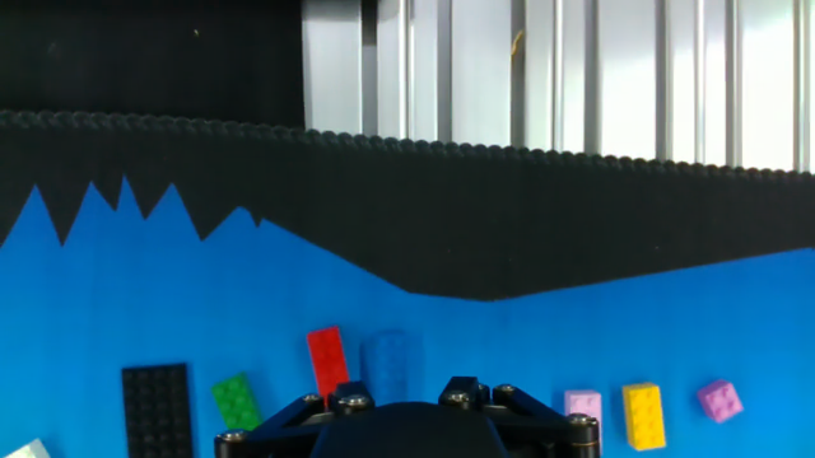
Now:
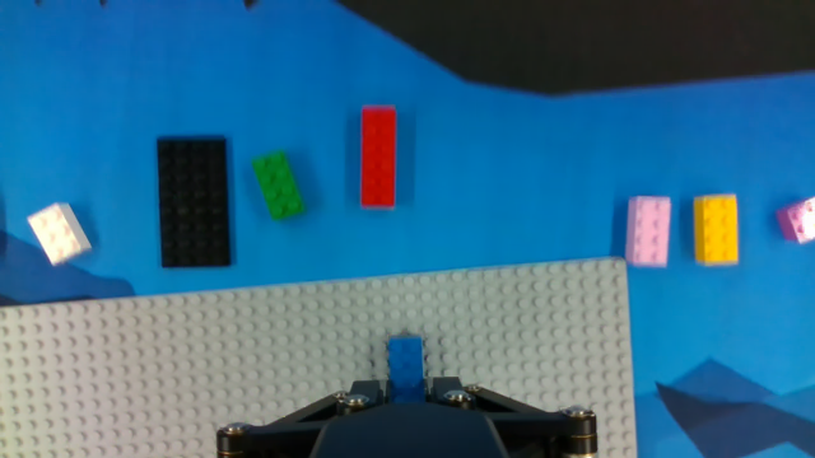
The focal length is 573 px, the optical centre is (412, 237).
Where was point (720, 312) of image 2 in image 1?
out of view
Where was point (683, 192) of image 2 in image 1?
[611, 382]
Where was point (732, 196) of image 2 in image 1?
[655, 387]
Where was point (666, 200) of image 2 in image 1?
[597, 396]
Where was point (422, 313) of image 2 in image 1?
out of view
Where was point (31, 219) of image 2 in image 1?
[7, 457]
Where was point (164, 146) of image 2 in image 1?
[128, 376]
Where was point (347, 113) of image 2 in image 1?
[300, 333]
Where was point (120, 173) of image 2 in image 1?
[87, 405]
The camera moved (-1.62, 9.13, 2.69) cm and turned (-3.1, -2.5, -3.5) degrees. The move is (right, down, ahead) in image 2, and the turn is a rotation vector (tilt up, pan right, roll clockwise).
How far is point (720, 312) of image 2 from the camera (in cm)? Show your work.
Same point in image 1: out of view, so can't triangulate
Depth by eye: about 29.1 cm
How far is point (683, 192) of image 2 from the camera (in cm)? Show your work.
Same point in image 1: (611, 382)
Lens distortion: small
With the camera's turn undone = (611, 382) rotated by (3.1, 2.5, 3.5) degrees = (628, 364)
Shift in y = 364 - 192 = 172 px
Pixels from centre = 364 - 237 = 127 px
Depth = (focal length * move down - pixels from centre * move ahead) / shift = (573 * 9.13 - 127 * 2.69) / 172 = (5231.49 - 341.63) / 172 = 4889.86 / 172 = 28.4 cm
